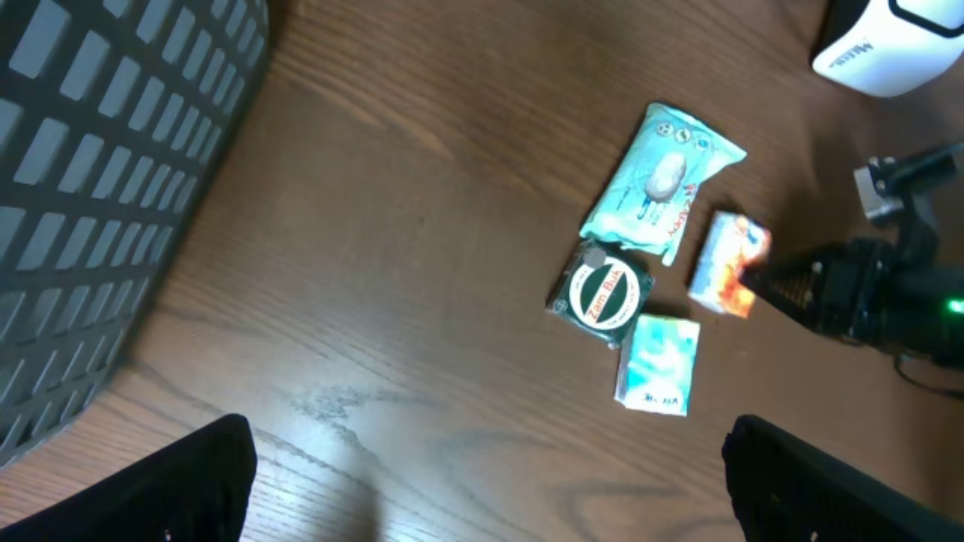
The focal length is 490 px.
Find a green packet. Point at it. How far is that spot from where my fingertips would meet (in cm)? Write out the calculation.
Where the fingertips would meet: pixel (481, 445), depth ≈ 9.5 cm
Green packet: pixel (600, 292), depth ≈ 37.7 cm
Ahead = object depth − fingertip depth = 37.7 − 9.5 = 28.2 cm
Right of the fingertips ≈ 8.9 cm
Down from the fingertips ≈ -1.8 cm
Distance = √(ahead² + right² + down²) = √(28.2² + 8.9² + (-1.8)²) = 29.6 cm
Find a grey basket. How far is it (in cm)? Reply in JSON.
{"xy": [131, 74], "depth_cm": 21.3}
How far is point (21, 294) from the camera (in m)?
0.205
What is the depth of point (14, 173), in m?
0.174
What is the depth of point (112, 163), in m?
0.227
